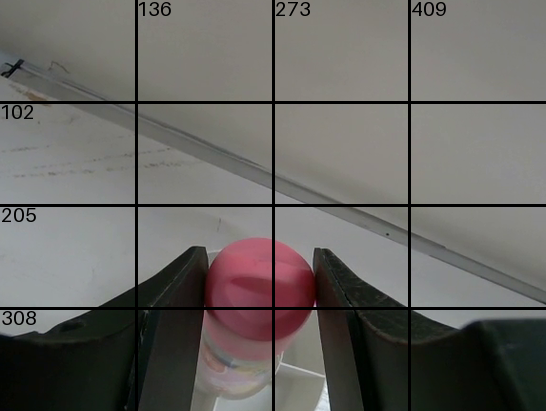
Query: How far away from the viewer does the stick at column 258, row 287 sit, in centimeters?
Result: It's 13.1cm away.
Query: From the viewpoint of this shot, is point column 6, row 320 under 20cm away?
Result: no
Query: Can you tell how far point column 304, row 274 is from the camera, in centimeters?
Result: I'd estimate 13.8cm.
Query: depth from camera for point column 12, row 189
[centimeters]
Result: Around 35.8cm.
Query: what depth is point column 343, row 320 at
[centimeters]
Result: It's 8.5cm away.
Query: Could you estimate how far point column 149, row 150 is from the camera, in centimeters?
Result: I'd estimate 41.9cm.
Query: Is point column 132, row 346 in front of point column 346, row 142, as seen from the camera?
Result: yes
